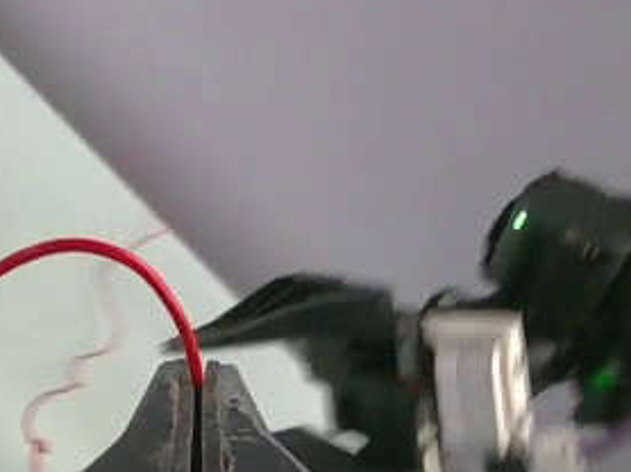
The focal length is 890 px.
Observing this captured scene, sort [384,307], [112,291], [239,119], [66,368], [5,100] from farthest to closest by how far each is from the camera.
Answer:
[239,119]
[5,100]
[112,291]
[66,368]
[384,307]

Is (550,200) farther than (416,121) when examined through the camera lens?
No

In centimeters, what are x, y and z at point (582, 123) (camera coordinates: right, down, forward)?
(24.2, -10.2, 85.4)

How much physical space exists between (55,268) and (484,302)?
44.4 centimetres

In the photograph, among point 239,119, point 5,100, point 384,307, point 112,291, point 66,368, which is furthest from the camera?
point 239,119

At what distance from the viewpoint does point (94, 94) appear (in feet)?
3.257

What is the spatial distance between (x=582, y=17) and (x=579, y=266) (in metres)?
0.468

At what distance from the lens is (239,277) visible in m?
1.014

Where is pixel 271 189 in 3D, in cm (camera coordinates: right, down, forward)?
(-5.0, -5.0, 96.6)

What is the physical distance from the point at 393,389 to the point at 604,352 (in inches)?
4.60

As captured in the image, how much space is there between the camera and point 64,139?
2.994 feet

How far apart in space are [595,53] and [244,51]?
33.8 cm

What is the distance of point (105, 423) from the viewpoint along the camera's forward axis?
69.4 centimetres

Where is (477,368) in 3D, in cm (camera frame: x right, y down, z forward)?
(6.5, 5.4, 36.8)

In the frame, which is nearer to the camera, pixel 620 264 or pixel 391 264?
pixel 620 264

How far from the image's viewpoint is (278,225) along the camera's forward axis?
0.979 metres

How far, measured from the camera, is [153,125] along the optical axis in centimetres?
98.4

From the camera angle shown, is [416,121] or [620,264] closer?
[620,264]

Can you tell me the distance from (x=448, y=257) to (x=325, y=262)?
131 mm

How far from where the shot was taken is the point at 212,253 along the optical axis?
101.3 cm

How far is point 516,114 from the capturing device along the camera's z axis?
0.868m

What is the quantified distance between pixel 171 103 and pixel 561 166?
0.408 meters

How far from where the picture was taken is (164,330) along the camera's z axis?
0.819 m
